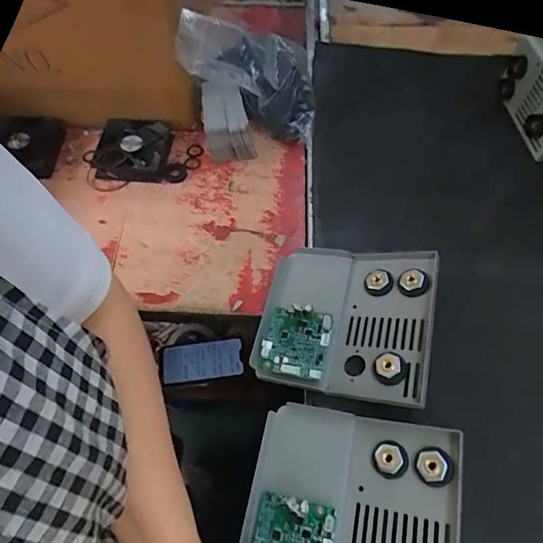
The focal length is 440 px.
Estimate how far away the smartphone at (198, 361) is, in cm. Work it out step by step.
Opposite edges: (162, 367), (240, 357)
Physical size parallel to the image plane ~ 14.3 cm
Apparent size = sqrt((240 - 162)**2 + (367 - 357)**2) = 79 px
Distance from the camera = focal length * physical size / apparent size = 440 * 14.3 / 79 = 79.6 cm
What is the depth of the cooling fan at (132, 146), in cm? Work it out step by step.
Opposite edges: (95, 149), (171, 149)
Physical size parallel to the image plane ~ 10.4 cm
Apparent size = 171 - 95 = 76 px
Distance from the camera = focal length * physical size / apparent size = 440 * 10.4 / 76 = 60.2 cm
